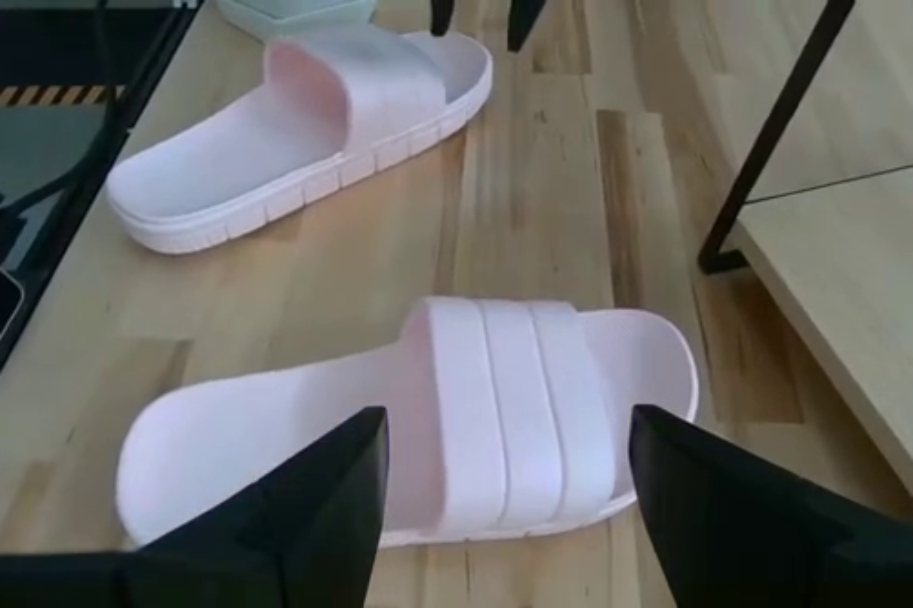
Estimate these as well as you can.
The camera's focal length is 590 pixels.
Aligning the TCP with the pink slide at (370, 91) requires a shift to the left.
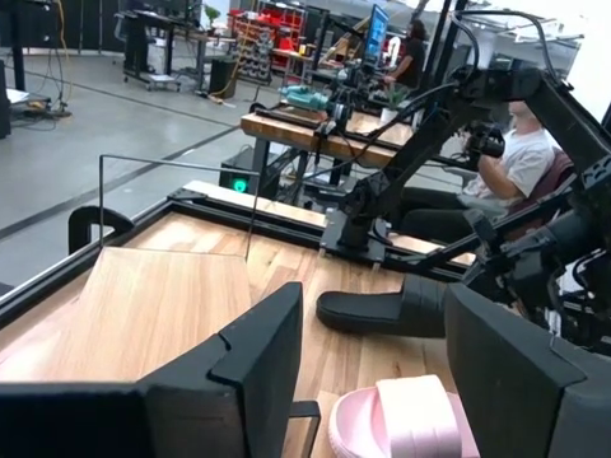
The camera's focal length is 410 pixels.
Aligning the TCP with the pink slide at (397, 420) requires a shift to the right.
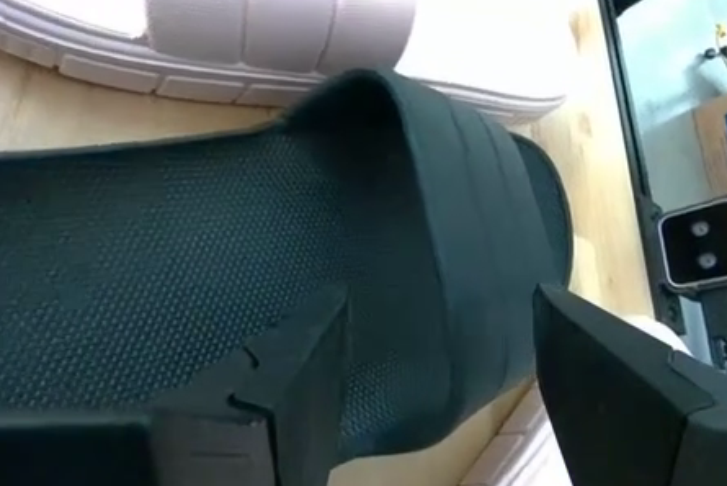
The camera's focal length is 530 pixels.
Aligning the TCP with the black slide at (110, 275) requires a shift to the left.
